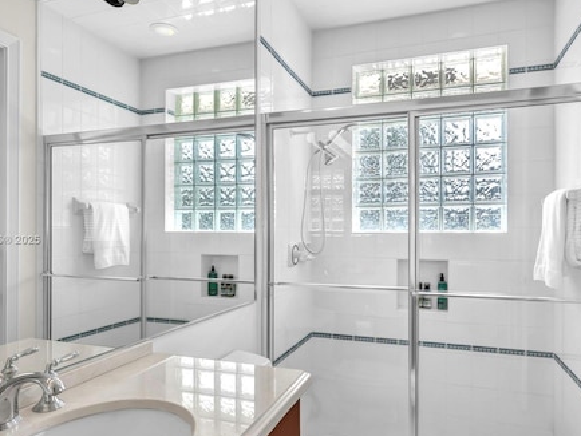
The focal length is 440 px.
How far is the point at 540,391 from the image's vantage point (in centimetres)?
199

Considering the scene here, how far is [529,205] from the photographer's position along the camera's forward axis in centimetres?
202

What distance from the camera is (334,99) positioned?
3105 mm

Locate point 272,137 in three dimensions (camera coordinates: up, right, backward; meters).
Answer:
(0.43, -0.10, -2.38)

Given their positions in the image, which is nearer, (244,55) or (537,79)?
(244,55)

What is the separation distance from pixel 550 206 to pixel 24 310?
203 cm

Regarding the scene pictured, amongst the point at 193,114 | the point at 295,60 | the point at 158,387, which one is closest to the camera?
the point at 158,387

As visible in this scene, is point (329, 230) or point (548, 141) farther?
point (329, 230)

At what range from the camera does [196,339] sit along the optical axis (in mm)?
1864

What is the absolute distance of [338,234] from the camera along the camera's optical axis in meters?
2.35

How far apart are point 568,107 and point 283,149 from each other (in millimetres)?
1343

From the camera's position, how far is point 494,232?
2.10 m

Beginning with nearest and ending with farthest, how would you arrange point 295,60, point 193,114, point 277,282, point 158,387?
point 158,387 < point 193,114 < point 277,282 < point 295,60

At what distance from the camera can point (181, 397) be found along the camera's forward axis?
39.5 inches

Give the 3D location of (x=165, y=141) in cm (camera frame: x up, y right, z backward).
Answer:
(30, -49, -175)

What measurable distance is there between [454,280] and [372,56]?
1671mm

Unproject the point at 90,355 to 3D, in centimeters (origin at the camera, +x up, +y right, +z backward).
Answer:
(-39, -57, -123)

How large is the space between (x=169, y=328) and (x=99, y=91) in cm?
89

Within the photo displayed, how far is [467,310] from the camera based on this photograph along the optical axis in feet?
6.96

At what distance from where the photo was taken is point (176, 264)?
1.80 meters

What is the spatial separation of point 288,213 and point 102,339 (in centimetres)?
126

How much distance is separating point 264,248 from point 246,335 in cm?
46
